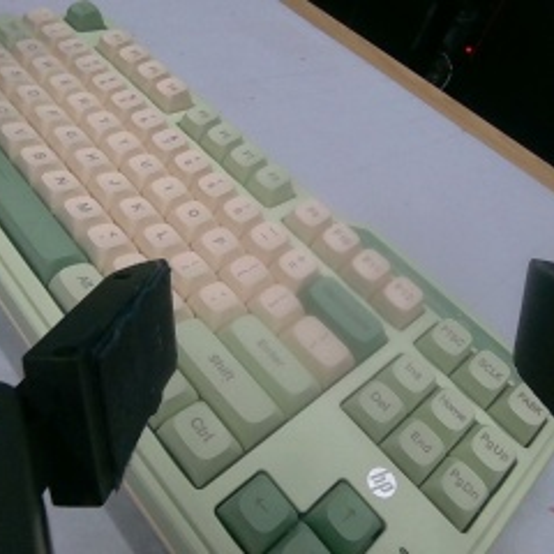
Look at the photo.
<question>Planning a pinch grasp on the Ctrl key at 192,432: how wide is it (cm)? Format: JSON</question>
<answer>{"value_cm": 2}</answer>
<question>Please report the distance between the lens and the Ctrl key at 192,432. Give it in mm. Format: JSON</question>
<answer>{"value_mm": 154}</answer>
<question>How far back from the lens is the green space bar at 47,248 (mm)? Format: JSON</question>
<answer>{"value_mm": 187}</answer>
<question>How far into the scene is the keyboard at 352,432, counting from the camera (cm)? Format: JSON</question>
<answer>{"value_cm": 18}</answer>
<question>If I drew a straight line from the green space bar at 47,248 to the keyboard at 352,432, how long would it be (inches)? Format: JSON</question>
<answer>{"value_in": 5}</answer>
